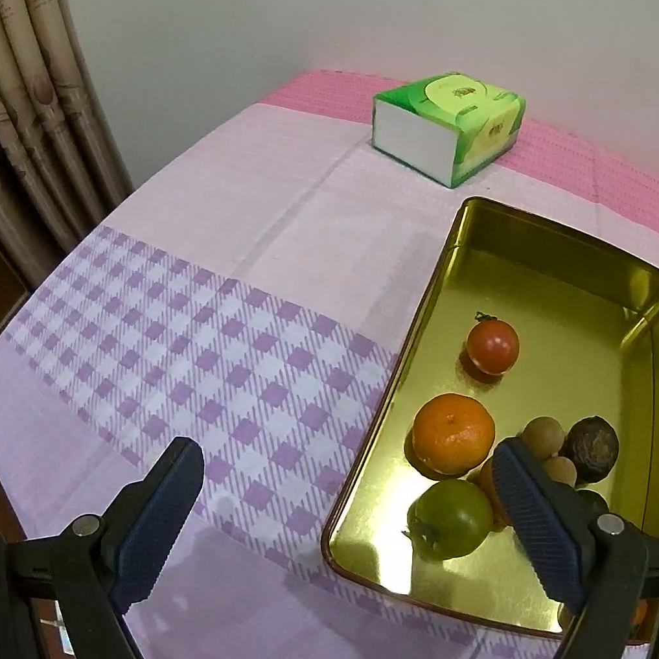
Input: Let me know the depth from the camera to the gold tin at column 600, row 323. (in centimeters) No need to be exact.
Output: 24 centimeters
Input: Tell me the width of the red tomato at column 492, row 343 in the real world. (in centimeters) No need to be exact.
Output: 3 centimeters
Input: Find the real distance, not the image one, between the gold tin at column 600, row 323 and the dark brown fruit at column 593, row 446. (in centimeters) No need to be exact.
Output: 11 centimeters
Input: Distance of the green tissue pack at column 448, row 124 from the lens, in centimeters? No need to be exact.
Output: 28 centimeters
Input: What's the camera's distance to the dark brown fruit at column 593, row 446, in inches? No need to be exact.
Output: 7 inches
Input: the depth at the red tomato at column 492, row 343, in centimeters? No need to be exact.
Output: 21 centimeters
